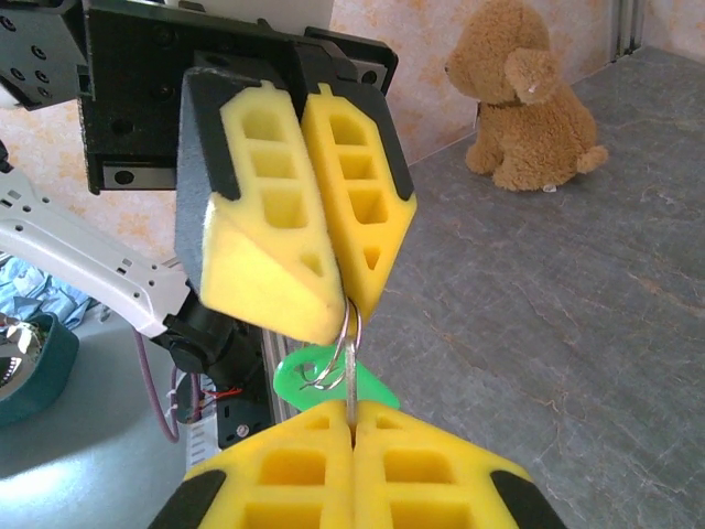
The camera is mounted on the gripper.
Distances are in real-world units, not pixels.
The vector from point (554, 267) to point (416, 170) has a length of 29.5 cm.
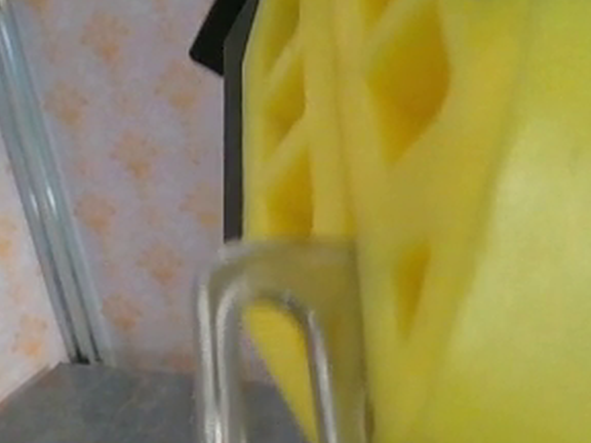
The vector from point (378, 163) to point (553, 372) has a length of 2.0 cm.
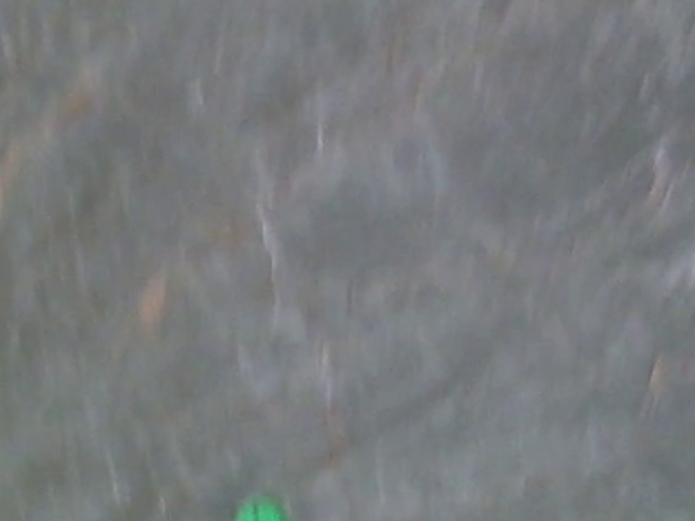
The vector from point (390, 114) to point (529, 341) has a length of 8.7 cm.
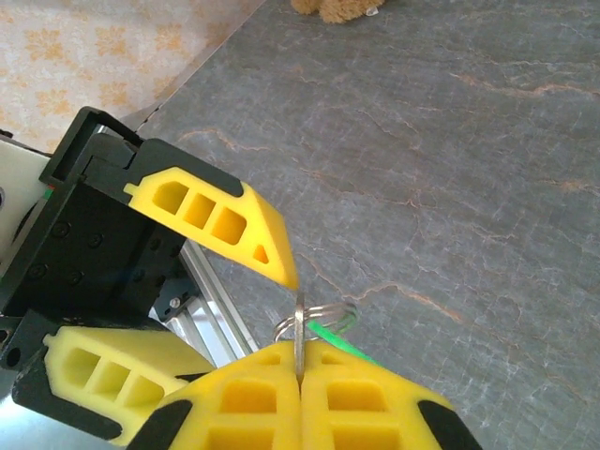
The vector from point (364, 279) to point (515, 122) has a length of 23.5 cm.
